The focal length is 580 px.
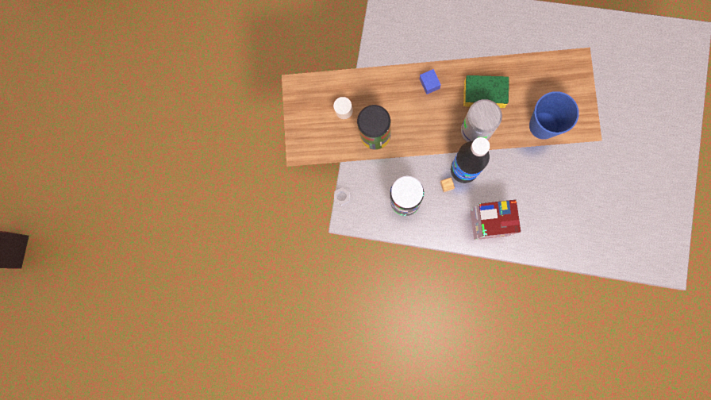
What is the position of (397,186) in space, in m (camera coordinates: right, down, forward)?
(0.078, -0.025, 1.099)

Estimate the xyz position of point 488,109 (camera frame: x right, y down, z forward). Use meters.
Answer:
(0.258, -0.176, 1.134)

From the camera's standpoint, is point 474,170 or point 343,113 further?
point 343,113

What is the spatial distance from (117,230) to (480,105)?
1.626 meters

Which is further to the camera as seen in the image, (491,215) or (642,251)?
(642,251)

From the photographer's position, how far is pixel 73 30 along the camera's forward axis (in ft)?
7.719

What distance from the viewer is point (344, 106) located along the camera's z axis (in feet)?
4.058

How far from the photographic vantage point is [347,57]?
2267 millimetres

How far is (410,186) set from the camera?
1.097 metres

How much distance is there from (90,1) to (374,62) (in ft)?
5.337

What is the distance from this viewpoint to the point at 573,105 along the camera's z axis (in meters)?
1.153

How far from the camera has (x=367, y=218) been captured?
1245mm

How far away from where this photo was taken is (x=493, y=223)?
43.46 inches

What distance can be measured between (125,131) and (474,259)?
1.426 metres

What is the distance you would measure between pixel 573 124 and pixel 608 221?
0.743 ft

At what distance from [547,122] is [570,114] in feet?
0.235

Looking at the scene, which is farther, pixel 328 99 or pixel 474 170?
pixel 328 99

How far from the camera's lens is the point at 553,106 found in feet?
3.964

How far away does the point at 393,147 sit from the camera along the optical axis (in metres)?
1.260

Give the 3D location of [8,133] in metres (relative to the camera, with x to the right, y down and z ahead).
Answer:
(-1.375, -0.262, 2.315)

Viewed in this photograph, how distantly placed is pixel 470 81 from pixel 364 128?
0.864 ft
